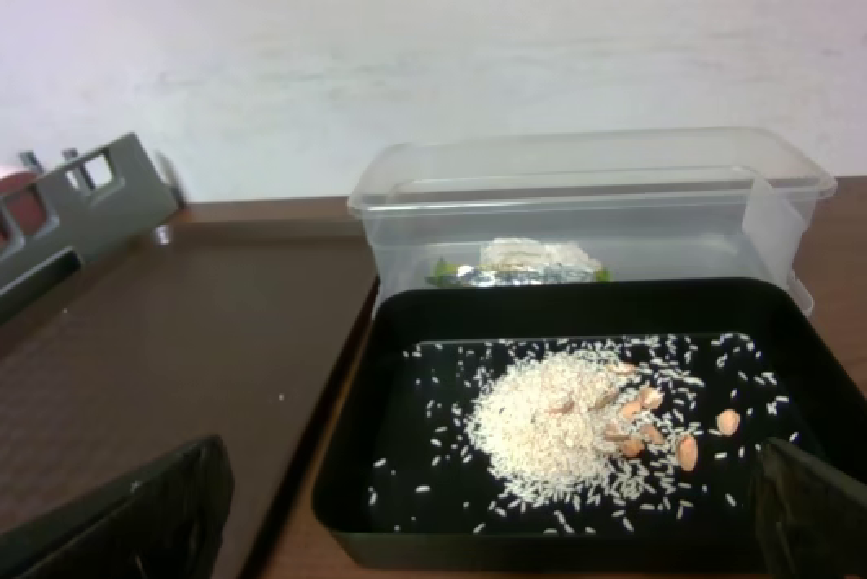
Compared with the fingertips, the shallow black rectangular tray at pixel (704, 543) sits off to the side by 0.091 m right.
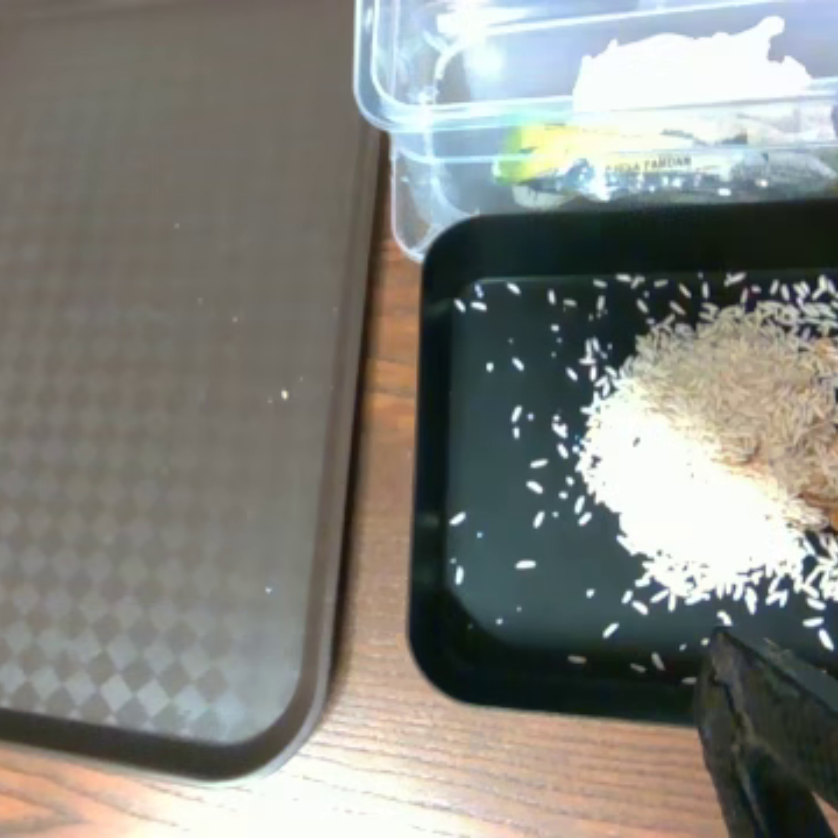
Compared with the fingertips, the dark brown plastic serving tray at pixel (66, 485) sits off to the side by 0.120 m left.
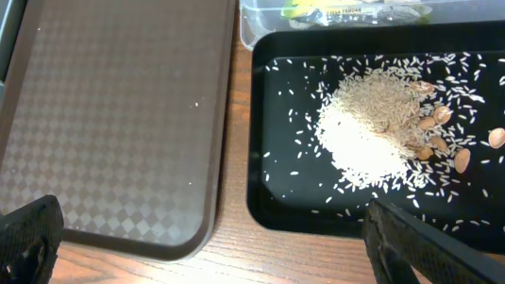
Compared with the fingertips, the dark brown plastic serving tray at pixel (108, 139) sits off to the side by 0.120 m left.
